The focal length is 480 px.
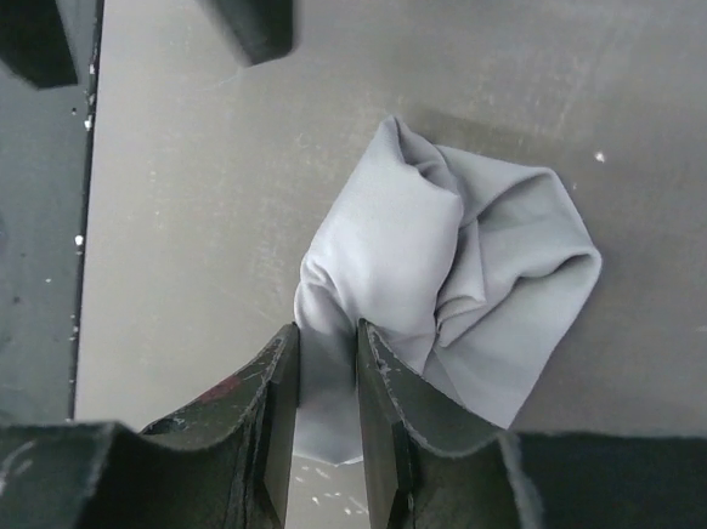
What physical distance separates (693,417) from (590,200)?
66 millimetres

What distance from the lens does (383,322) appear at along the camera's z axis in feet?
0.45

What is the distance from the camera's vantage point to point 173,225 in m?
0.19

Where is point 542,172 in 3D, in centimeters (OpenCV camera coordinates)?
(5.1, -2.5, 13.1)

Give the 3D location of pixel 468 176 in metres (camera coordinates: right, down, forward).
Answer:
(0.033, -0.025, 0.137)

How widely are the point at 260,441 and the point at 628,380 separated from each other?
0.11 m

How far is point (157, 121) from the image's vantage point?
18.7cm

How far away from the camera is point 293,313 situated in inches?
6.98

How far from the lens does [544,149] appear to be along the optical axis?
0.14 meters

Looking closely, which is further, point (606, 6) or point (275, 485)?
point (606, 6)

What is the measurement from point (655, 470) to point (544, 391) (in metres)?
0.12

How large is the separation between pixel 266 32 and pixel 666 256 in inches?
4.51

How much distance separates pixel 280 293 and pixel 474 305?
0.08m

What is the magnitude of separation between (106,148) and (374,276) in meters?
0.14

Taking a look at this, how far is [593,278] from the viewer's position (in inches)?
5.04

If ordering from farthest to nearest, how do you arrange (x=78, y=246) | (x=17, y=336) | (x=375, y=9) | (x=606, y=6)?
(x=17, y=336) → (x=78, y=246) → (x=375, y=9) → (x=606, y=6)

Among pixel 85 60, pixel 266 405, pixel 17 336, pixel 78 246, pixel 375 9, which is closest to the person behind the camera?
pixel 266 405

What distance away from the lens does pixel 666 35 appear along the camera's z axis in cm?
11.9

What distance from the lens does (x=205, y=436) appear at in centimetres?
6.8

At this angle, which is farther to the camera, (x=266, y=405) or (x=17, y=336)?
(x=17, y=336)

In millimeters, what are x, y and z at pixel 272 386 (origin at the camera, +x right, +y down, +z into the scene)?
(-16, 24, 94)

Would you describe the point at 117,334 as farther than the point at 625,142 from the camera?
Yes

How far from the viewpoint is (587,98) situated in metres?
0.13
